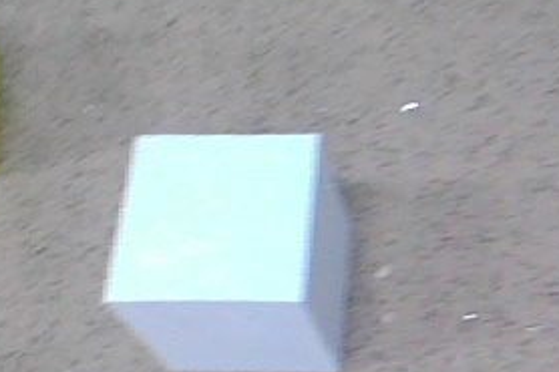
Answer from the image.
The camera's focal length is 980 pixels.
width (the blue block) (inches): 3.2
